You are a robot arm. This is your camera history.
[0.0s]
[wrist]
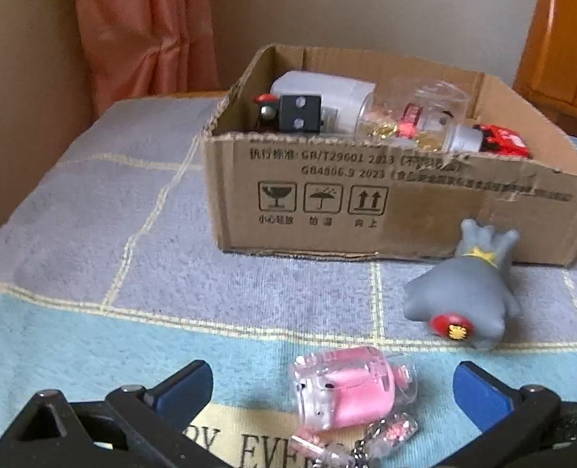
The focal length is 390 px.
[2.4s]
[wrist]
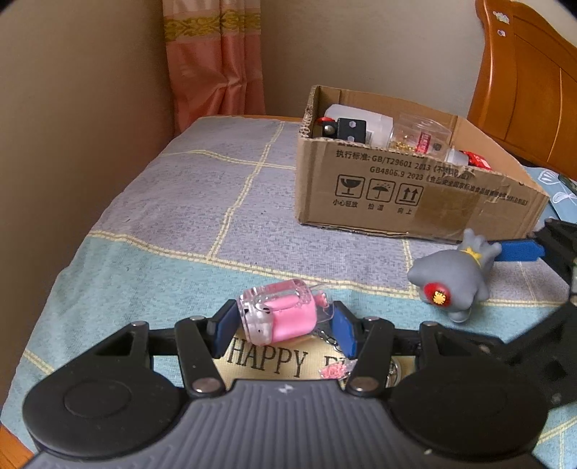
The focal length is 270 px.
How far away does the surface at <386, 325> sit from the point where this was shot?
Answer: The distance between the camera and the surface at <386, 325> comes out to 10 cm.
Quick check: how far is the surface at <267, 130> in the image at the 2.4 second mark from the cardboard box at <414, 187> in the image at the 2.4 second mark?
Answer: From the surface at <267, 130> in the image at the 2.4 second mark to the cardboard box at <414, 187> in the image at the 2.4 second mark it is 26 cm.
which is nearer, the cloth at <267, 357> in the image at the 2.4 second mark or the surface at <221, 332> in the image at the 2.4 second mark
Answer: Measured from the camera, the closer of the cloth at <267, 357> in the image at the 2.4 second mark and the surface at <221, 332> in the image at the 2.4 second mark is the surface at <221, 332> in the image at the 2.4 second mark.
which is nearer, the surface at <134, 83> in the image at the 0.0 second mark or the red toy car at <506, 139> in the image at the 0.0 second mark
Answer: Of the surface at <134, 83> in the image at the 0.0 second mark and the red toy car at <506, 139> in the image at the 0.0 second mark, the shallower in depth is the red toy car at <506, 139> in the image at the 0.0 second mark.
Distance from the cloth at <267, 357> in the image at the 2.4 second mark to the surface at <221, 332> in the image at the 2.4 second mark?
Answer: The distance of the surface at <221, 332> in the image at the 2.4 second mark from the cloth at <267, 357> in the image at the 2.4 second mark is about 5 cm.
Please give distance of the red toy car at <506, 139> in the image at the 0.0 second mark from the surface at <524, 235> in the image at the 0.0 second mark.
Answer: The distance separating the red toy car at <506, 139> in the image at the 0.0 second mark and the surface at <524, 235> in the image at the 0.0 second mark is roughly 11 cm.
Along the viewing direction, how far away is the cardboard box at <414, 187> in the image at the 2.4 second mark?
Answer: The cardboard box at <414, 187> in the image at the 2.4 second mark sits 19 cm from the camera.
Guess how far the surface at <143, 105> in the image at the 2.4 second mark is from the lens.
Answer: The surface at <143, 105> in the image at the 2.4 second mark is at a depth of 49 cm.
